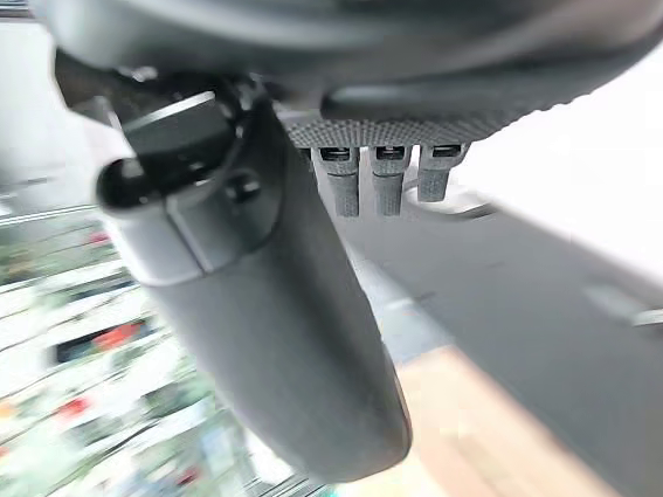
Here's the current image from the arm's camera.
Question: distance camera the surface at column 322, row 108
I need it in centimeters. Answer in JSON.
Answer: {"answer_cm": 6.0}

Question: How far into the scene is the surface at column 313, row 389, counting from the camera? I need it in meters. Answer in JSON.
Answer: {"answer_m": 0.065}

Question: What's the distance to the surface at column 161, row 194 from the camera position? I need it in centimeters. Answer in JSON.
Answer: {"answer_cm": 4.9}

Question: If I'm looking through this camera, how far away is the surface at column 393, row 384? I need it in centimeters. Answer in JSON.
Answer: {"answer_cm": 8.4}

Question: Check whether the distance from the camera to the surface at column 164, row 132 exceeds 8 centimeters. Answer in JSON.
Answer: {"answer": false}

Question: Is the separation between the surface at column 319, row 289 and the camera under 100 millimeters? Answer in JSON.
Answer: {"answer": true}

